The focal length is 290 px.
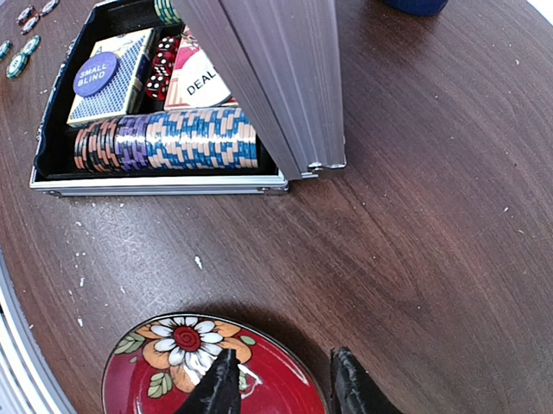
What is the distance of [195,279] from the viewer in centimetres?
18.6

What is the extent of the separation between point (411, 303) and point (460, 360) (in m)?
0.064

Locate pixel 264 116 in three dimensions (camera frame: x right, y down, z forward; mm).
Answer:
(-5, -29, 92)

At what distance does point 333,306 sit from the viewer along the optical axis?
0.178 m

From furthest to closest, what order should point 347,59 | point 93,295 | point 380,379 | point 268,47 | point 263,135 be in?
point 347,59 > point 93,295 > point 380,379 > point 263,135 > point 268,47

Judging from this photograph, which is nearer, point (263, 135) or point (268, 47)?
point (268, 47)

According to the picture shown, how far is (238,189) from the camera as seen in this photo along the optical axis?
0.588 feet

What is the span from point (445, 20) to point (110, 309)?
0.399 metres

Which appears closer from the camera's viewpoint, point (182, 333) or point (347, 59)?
point (182, 333)

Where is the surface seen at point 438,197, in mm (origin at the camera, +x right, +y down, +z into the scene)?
(112, -5, 188)

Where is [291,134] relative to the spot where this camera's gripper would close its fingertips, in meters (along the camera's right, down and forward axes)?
(0.002, -0.081, 0.014)

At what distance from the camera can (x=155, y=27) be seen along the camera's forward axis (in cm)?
21.5

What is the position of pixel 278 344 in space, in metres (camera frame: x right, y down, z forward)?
(-0.001, 0.081, 0.157)

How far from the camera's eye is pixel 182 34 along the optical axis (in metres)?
0.198

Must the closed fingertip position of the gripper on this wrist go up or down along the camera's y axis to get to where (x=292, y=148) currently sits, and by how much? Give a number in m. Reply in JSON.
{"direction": "up", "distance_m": 0.078}

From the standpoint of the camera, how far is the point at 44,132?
0.178 metres

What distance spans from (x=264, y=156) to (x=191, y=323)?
0.110 m

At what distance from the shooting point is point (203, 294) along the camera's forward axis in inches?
7.23

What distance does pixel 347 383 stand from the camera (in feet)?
0.233

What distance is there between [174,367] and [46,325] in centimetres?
13.3

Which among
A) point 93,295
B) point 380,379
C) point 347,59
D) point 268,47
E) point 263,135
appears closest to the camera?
point 268,47

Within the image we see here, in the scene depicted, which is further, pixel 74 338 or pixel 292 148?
pixel 74 338

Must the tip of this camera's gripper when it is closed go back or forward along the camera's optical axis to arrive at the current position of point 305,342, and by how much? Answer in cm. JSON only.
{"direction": "forward", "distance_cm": 8.1}

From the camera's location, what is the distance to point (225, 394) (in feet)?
0.233

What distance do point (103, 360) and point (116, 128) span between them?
0.566 feet

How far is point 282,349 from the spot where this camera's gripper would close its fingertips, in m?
0.071

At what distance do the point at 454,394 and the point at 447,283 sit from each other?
0.087 m
